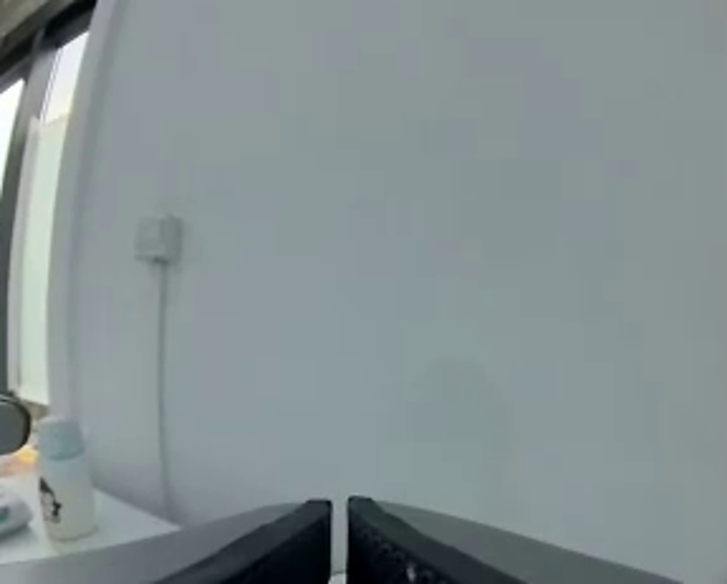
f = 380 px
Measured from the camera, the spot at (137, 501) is 65 centimetres away.
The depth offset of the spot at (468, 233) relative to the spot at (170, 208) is -14 centimetres.
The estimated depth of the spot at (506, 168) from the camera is 53 centimetres.
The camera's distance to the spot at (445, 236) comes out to 55 centimetres.
